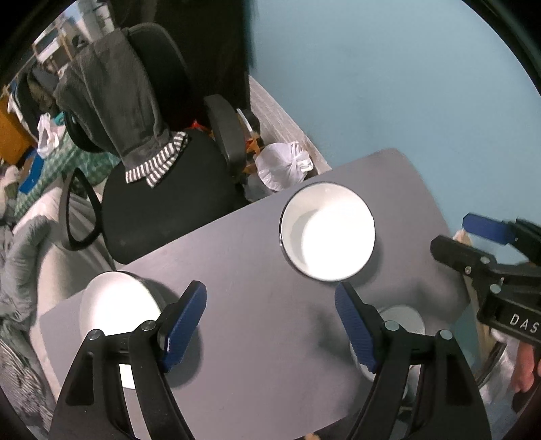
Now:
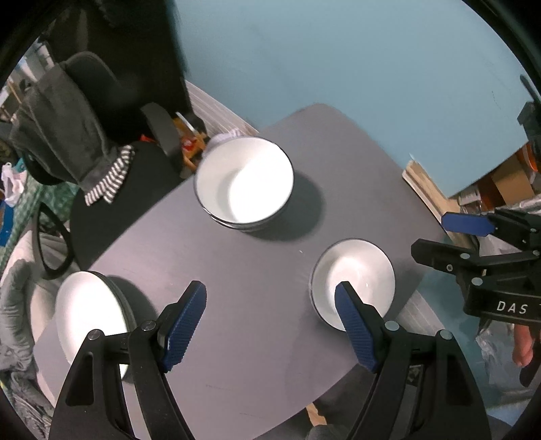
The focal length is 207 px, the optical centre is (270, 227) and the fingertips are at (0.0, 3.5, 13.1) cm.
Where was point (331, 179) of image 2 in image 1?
[393, 234]
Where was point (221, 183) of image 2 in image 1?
[297, 221]
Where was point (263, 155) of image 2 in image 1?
[345, 204]
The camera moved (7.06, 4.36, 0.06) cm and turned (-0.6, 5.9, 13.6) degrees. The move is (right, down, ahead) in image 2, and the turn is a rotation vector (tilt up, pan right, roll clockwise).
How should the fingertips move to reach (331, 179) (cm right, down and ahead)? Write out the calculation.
Match in image 1: (393, 234)
Lens distortion: too large to triangulate
Depth: about 32.3 cm
Right of the camera: about 10.1 cm
Down from the camera: about -8.0 cm
From the fingertips = (right, down, depth) - fingertips = (10.1, -8.0, 32.3) - (0.0, 3.5, 13.1) = (10.1, -11.5, 19.2) cm
Would closing now pinch that exact spot? no
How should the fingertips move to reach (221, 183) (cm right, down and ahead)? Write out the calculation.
Match in image 1: (297, 221)
Lens distortion: small
Corrected for the turn = (297, 221) rotated by (0.6, -5.9, -13.6) degrees = (273, 215)
Parallax in x = 273 - 221 = 52 px
Pixels from centre = 273 - 270 = 3 px
Depth = (focal length * move right - pixels from centre * move ahead) / parallax = (207 * 7.06 - 3 * 0.06) / 52 = (1461.42 - 0.18) / 52 = 1461.24 / 52 = 28.1 cm
Right of the camera: about -6.9 cm
Down from the camera: about -6.2 cm
From the fingertips = (right, down, depth) - fingertips = (-6.9, -6.2, 28.1) - (0.0, 3.5, 13.1) = (-6.9, -9.7, 15.0) cm
Would closing now pinch that exact spot? no
